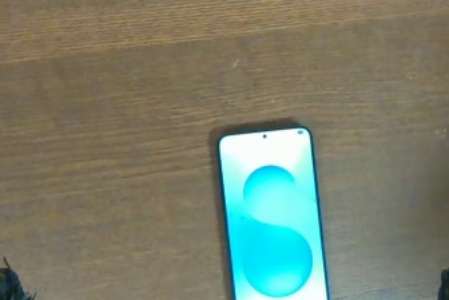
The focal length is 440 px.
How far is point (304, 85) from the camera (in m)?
0.355
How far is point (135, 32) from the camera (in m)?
0.340
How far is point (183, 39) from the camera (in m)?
0.345
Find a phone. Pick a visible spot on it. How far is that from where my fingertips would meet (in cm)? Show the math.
Where the fingertips would meet: at (234, 296), depth ≈ 9.5 cm
Phone: at (269, 177), depth ≈ 33.9 cm
Ahead = object depth − fingertip depth = 33.9 − 9.5 = 24.4 cm
Right of the fingertips ≈ 2.4 cm
Down from the fingertips ≈ -0.7 cm
Total distance = √(ahead² + right² + down²) = √(24.4² + 2.4² + (-0.7)²) = 24.5 cm
